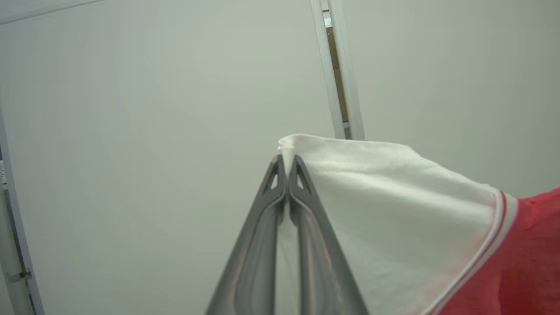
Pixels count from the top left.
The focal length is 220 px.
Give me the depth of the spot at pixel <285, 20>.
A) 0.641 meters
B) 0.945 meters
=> A
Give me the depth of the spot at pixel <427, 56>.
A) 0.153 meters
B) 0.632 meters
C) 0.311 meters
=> B
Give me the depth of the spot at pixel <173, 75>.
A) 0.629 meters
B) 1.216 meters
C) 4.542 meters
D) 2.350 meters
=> A
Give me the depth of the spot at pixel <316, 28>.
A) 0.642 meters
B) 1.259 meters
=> A
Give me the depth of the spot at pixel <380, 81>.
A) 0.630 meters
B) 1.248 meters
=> A
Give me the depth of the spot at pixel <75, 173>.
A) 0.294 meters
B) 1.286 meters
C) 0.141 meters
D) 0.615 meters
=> D
